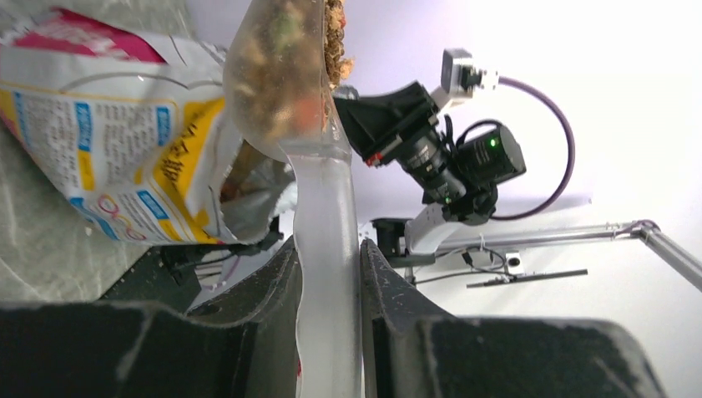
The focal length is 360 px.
3D dist the surface at (522, 64) to the surface at (124, 34) ... 0.739 m.
estimated depth of the surface at (365, 206) ... 0.899 m.
Euclidean distance the surface at (276, 298) to the surface at (299, 275) ... 0.029 m.
the surface at (124, 34) observed depth ... 0.319 m.
